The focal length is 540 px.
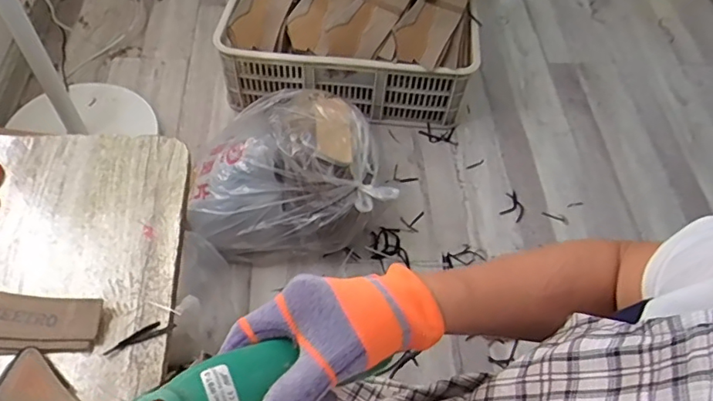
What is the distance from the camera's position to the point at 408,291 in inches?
14.14

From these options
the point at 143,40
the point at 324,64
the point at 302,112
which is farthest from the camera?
the point at 143,40

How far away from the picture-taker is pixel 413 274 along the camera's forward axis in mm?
373

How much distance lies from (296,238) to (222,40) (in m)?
0.537

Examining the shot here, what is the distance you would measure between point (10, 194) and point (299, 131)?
0.522 m

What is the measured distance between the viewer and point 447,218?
4.100ft

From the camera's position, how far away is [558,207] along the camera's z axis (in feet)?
4.305

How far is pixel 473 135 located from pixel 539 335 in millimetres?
1047

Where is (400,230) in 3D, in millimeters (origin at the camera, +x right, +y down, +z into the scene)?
(99, 69, 1227)

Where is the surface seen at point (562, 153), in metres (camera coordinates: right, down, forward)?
(0.542, -0.125, 1.421)

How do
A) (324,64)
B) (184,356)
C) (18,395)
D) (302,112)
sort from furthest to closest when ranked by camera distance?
(324,64), (302,112), (184,356), (18,395)

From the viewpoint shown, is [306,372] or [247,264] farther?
[247,264]

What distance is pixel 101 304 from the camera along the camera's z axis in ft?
1.671

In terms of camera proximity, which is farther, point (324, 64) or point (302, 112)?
point (324, 64)

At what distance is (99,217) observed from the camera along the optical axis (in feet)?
1.886

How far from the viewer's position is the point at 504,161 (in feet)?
4.536

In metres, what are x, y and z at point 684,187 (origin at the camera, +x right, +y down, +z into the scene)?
(0.851, -0.035, 1.399)

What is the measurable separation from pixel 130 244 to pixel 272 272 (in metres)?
0.595

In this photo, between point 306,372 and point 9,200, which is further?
point 9,200

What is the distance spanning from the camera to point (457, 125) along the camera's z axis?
4.666ft

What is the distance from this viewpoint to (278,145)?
0.989 m

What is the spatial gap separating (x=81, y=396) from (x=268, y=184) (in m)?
0.605

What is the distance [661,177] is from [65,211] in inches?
54.56
